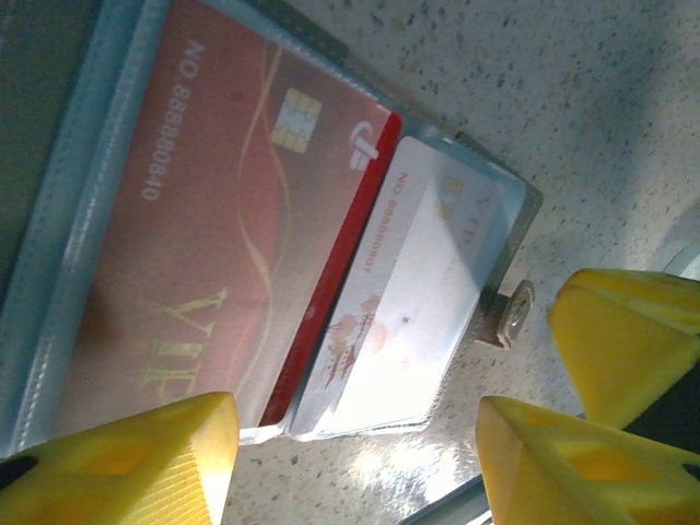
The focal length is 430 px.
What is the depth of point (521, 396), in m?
0.229
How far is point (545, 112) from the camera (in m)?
0.149
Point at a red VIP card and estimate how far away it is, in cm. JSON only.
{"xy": [258, 158], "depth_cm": 8.3}
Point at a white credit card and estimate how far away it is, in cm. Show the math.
Position in the image: (419, 270)
Opposite edges: (358, 431), (462, 164)
Apparent span = sqrt((462 - 358)**2 + (431 - 164)**2) = 287 px
Actual span ~ 8.9 cm
Depth = focal length * actual span / apparent span = 430 * 8.9 / 287 = 13.3 cm
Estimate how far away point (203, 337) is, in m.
0.091
